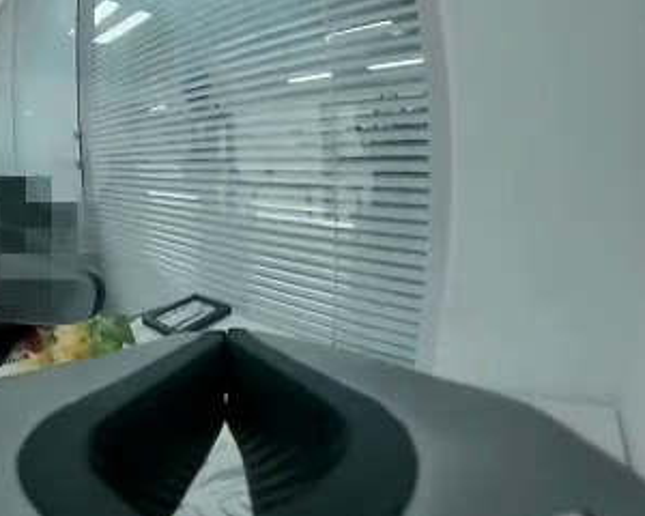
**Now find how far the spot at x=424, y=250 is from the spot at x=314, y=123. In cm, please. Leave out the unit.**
27.7

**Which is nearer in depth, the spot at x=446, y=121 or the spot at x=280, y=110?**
spot at x=446, y=121

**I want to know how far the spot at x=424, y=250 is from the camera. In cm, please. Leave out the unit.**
53.0

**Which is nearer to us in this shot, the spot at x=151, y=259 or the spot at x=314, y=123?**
spot at x=314, y=123

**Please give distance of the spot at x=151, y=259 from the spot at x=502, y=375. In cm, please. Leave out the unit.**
86.8

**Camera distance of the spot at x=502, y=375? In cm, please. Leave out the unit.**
50.9

